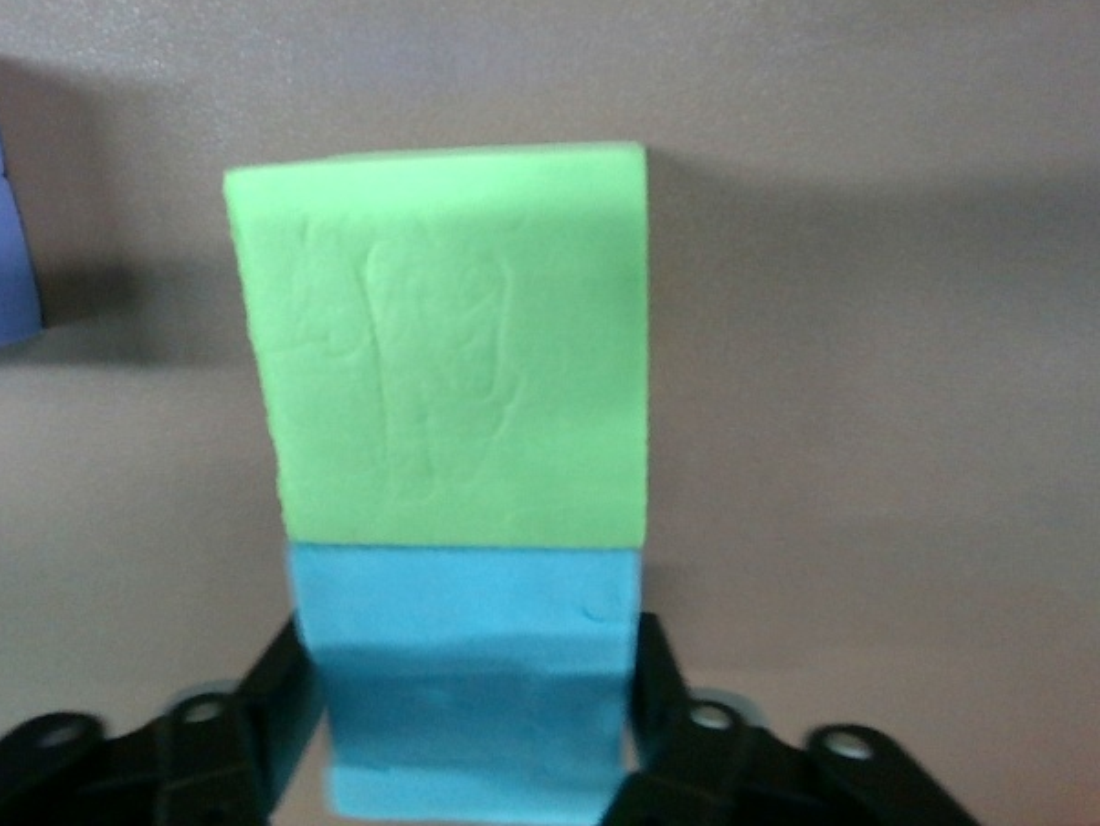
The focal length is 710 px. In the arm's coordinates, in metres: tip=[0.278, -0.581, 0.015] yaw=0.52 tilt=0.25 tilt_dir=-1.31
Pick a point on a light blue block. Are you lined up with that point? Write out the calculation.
Light blue block: at (461, 680)
Going straight down, the gripper lands at: (476, 663)
Error right in the image ≈ 0.002 m
Error up in the image ≈ 0.026 m (measured in the arm's xy plane; from this camera angle, the point appears below the landing spot)
Image right, in the arm's axes = (cos(yaw), sin(yaw)) = (cos(0.52), sin(0.52)) = (0.868, 0.497)
Image up, in the arm's axes = (-sin(yaw), cos(yaw)) = (-0.497, 0.868)
Move = error right · image right + error up · image up = 0.002 · (0.868, 0.497) + 0.026 · (-0.497, 0.868) = (-0.011, 0.024) m
Goal = tip + move = (0.278, -0.581) + (-0.011, 0.024) = (0.267, -0.557) m
Distance to move = √((-0.011)² + 0.024²) = 0.026 m
Lined up (within 0.02 m)? 0.026 ≥ 0.02, so no
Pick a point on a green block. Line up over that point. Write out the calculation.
Green block: at (443, 342)
Going straight down, the gripper lands at: (476, 663)
Error right in the image ≈ 0.004 m
Error up in the image ≈ 0.087 m
Image right, in the arm's axes = (cos(yaw), sin(yaw)) = (cos(0.52), sin(0.52)) = (0.868, 0.497)
Image up, in the arm's axes = (-sin(yaw), cos(yaw)) = (-0.497, 0.868)
Move = error right · image right + error up · image up = 0.004 · (0.868, 0.497) + 0.087 · (-0.497, 0.868) = (-0.040, 0.078) m
Goal = tip + move = (0.278, -0.581) + (-0.040, 0.078) = (0.238, -0.503) m
Distance to move = √((-0.040)² + 0.078²) = 0.088 m
Lined up before the move (within 0.02 m)? 0.088 ≥ 0.02, so no
